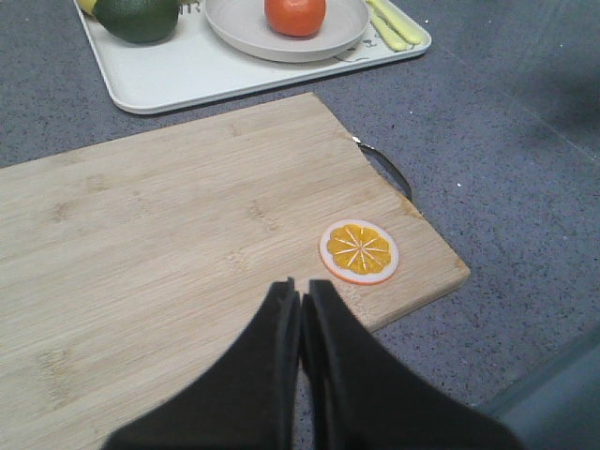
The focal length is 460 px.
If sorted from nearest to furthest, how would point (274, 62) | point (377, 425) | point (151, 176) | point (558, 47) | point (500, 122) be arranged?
point (377, 425), point (151, 176), point (500, 122), point (274, 62), point (558, 47)

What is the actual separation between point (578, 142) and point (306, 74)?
28.6 centimetres

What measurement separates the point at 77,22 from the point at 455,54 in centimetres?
45.1

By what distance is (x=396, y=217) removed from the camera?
361 millimetres

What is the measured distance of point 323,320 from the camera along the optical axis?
0.098 metres

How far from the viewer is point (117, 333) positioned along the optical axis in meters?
0.281

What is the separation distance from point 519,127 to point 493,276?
200 mm

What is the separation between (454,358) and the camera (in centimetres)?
30.5

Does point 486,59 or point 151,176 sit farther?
point 486,59

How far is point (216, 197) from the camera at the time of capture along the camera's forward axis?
361 millimetres

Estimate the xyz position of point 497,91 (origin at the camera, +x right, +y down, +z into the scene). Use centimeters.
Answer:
(22.1, -12.7, 52.0)

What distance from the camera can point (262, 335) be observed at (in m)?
0.092

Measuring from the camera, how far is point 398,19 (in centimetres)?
58.8

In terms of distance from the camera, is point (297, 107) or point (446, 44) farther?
point (446, 44)

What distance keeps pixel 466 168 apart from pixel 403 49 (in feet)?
0.640

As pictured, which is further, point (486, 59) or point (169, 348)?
point (486, 59)

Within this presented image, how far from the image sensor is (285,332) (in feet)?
0.309

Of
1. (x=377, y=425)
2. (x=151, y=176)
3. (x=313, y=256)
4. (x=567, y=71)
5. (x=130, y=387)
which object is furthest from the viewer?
(x=567, y=71)

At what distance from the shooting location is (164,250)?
32.4 centimetres

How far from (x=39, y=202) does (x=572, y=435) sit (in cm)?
38.8

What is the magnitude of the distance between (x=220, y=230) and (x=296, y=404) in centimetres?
15.1

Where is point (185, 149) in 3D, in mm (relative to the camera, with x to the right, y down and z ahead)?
(-99, -47, 393)

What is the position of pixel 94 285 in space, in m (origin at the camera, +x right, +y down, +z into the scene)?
(-0.134, 0.053, 0.301)
